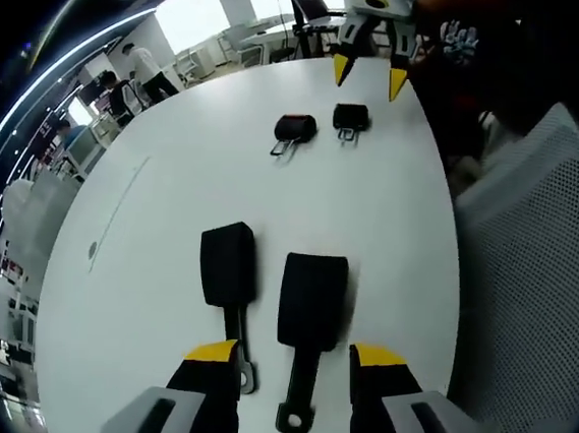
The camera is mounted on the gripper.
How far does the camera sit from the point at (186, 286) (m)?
From the viewpoint of this photo, the point at (186, 286) is 0.204 meters away.
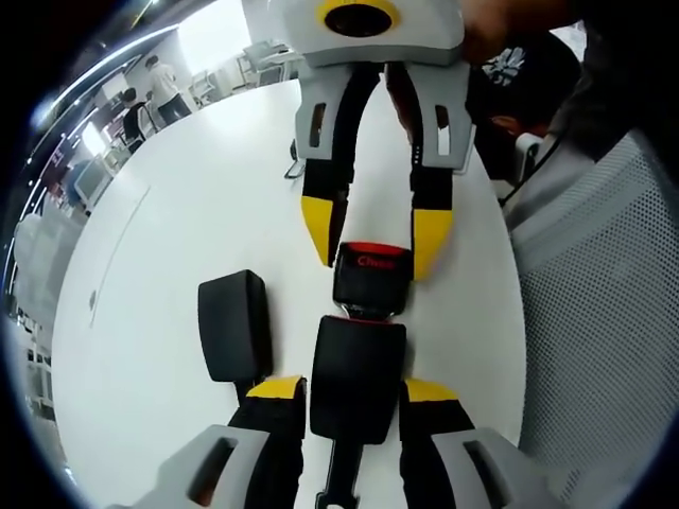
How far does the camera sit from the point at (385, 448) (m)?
From the viewpoint of this photo, the point at (385, 448) is 0.114 meters away.
